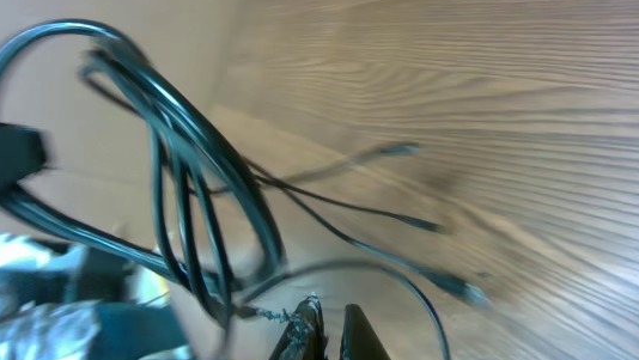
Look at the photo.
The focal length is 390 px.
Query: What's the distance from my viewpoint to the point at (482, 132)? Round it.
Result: It's roughly 14 inches from the lens.
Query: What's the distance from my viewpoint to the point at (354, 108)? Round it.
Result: It's roughly 20 inches from the lens.
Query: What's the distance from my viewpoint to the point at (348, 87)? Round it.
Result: It's roughly 21 inches from the lens.
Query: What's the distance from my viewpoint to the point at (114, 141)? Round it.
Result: It's roughly 33 inches from the lens.
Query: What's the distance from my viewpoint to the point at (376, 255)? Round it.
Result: It's roughly 17 inches from the lens.
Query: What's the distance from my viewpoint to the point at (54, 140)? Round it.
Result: It's roughly 30 inches from the lens.
